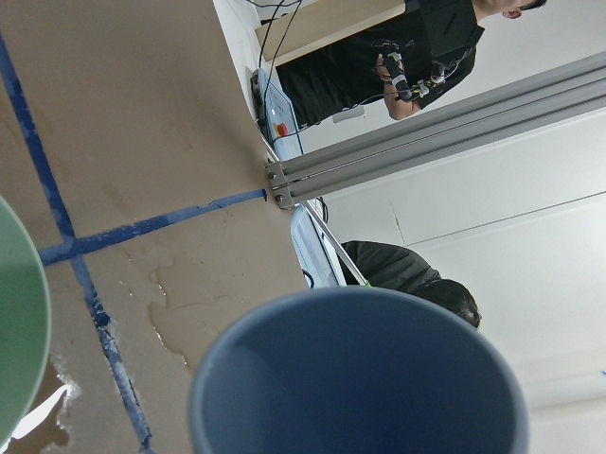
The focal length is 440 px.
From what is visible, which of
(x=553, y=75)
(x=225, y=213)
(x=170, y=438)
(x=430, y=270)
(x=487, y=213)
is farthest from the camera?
(x=487, y=213)

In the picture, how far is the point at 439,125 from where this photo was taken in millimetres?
551

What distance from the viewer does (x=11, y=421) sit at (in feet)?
0.506

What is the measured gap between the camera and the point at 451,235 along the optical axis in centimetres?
246.6

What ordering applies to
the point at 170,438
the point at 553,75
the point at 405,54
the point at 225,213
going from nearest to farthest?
the point at 170,438
the point at 225,213
the point at 553,75
the point at 405,54

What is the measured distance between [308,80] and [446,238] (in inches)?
52.93

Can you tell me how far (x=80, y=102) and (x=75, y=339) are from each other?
0.530 feet

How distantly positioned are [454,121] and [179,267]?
15.08 inches

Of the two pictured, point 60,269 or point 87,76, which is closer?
point 60,269

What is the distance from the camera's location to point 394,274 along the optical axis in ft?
5.001

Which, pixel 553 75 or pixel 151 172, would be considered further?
pixel 553 75

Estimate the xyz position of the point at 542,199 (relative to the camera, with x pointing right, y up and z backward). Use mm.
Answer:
(1272, 142, -2340)

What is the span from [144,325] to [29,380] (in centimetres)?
13.1

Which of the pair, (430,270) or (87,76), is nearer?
(87,76)

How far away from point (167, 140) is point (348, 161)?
0.858ft

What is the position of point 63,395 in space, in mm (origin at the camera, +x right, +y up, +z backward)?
(-123, -88, -224)

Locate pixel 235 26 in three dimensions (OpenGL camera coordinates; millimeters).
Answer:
(-164, 475, -1041)

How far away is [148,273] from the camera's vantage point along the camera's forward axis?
1.037ft

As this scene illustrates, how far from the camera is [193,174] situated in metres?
0.423

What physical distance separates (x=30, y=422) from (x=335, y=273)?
3.115 feet

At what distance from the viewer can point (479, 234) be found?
242.9 cm

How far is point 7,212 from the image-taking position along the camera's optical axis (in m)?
0.174

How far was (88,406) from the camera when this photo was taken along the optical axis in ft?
0.777
